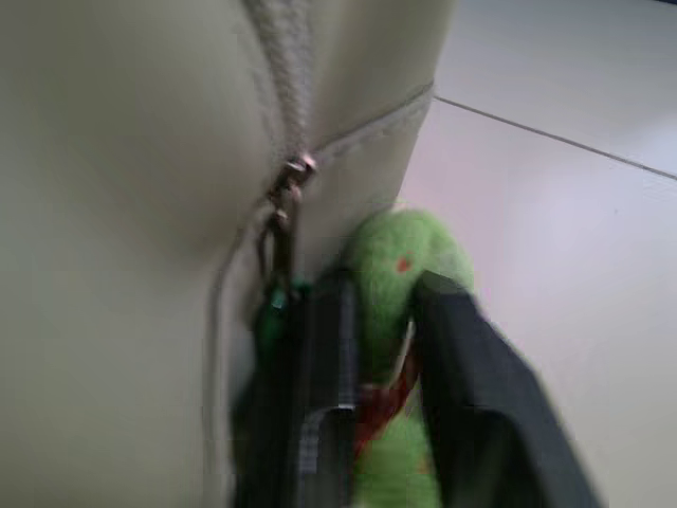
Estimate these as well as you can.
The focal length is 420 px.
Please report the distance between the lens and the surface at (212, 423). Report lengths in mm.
approx. 71 mm

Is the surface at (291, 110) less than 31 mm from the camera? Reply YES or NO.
NO

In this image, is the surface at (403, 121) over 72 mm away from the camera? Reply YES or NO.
YES

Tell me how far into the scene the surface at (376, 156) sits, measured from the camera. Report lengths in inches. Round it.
approx. 4 in

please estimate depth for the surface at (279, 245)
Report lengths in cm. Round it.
approx. 7 cm

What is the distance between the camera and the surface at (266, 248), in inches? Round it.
approx. 3 in

